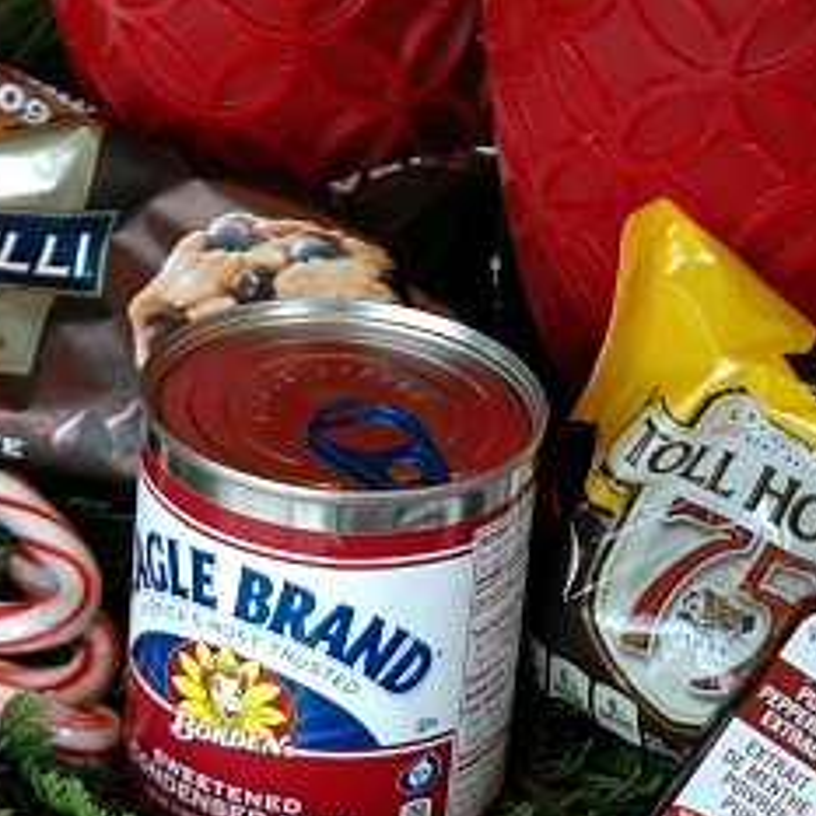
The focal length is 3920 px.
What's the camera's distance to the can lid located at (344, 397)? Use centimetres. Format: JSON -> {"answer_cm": 71.6}
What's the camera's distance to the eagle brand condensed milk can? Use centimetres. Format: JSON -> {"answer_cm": 68.6}
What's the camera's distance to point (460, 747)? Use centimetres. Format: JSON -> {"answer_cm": 71.5}
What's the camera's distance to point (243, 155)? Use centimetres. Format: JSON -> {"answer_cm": 81.4}
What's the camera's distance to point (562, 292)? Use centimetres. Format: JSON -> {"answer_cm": 76.5}
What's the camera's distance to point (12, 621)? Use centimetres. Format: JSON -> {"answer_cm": 74.9}
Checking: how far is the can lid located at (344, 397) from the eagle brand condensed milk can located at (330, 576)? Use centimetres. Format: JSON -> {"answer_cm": 4.4}
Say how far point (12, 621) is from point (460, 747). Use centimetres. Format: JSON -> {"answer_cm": 9.5}
